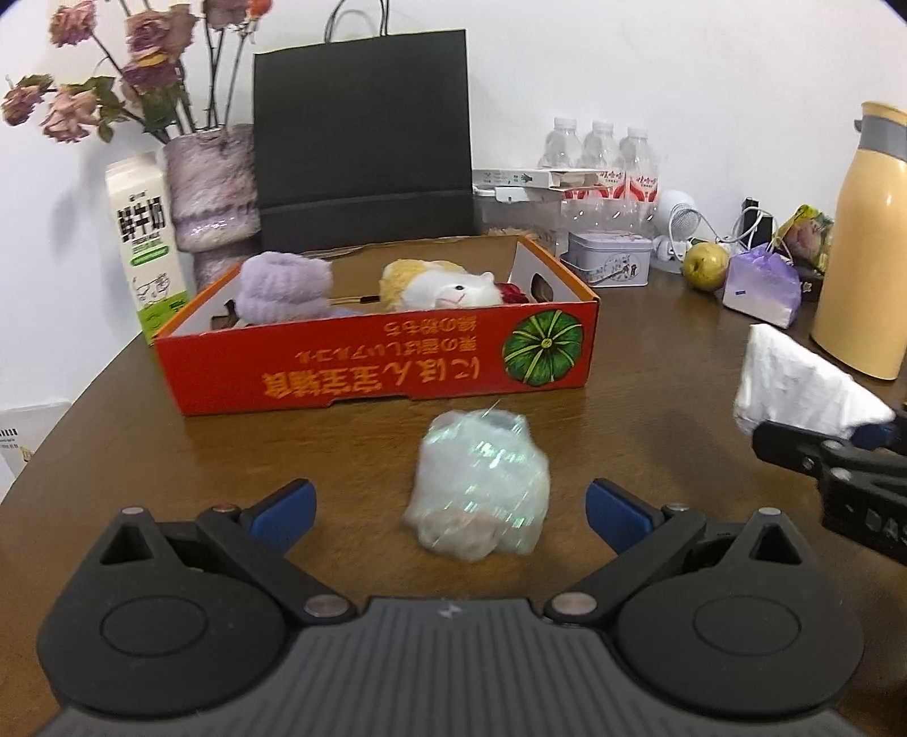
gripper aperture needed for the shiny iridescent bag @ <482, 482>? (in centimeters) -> Roughly 5.8 cm.
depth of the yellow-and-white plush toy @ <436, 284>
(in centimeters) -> Roughly 32.7 cm.
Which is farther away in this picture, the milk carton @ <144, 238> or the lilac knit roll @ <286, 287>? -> The milk carton.
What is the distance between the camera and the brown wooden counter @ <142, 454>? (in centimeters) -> Roughly 25.2 cm.
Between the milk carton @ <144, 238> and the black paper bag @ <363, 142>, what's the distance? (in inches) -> Roughly 11.0 in.
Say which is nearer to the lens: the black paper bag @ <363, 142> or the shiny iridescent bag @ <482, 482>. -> The shiny iridescent bag.
